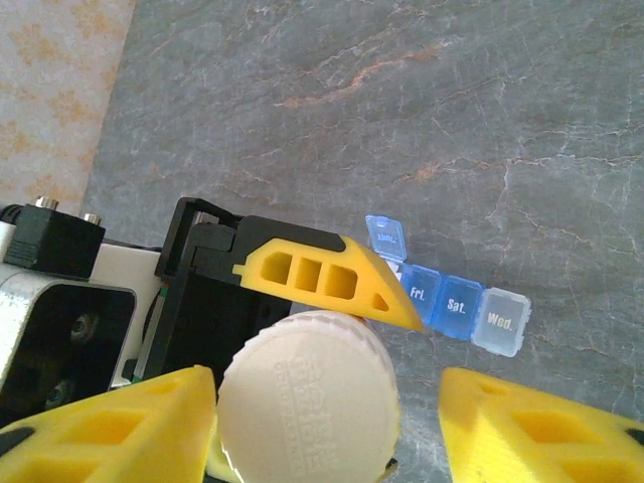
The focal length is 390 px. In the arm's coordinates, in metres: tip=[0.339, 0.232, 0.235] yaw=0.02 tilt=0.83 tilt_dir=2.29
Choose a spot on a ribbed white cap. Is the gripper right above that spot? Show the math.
Ribbed white cap: pixel (307, 403)
Spot straight below the gripper: (327, 386)
Error right in the image ≈ 0.001 m
Error up in the image ≈ -0.002 m
Image right, in the arm's axes = (cos(yaw), sin(yaw)) = (cos(0.02), sin(0.02)) = (1.000, 0.020)
Image up, in the arm's axes = (-sin(yaw), cos(yaw)) = (-0.020, 1.000)
Move = error right × image right + error up × image up = 0.001 × (1.000, 0.020) + (-0.002) × (-0.020, 1.000) = (0.001, -0.002) m
New position = tip + move = (0.339, 0.232) + (0.001, -0.002) = (0.340, 0.230) m
Distance to move = √(0.001² + (-0.002)²) = 0.002 m
Lined up (within 0.02 m)? 0.002 < 0.02, so yes
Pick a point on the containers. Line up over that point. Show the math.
Containers: pixel (448, 302)
Spot straight below the gripper: (327, 386)
Error right in the image ≈ -0.033 m (measured parallel to the ground, though from here the point appears right of the landing spot)
Error up in the image ≈ 0.017 m
Image right, in the arm's axes = (cos(yaw), sin(yaw)) = (cos(0.02), sin(0.02)) = (1.000, 0.020)
Image up, in the arm's axes = (-sin(yaw), cos(yaw)) = (-0.020, 1.000)
Move = error right × image right + error up × image up = -0.033 × (1.000, 0.020) + 0.017 × (-0.020, 1.000) = (-0.033, 0.016) m
New position = tip + move = (0.339, 0.232) + (-0.033, 0.016) = (0.306, 0.248) m
Distance to move = √((-0.033)² + 0.016²) = 0.037 m
Lined up before the move (within 0.02 m)? 0.037 ≥ 0.02, so no
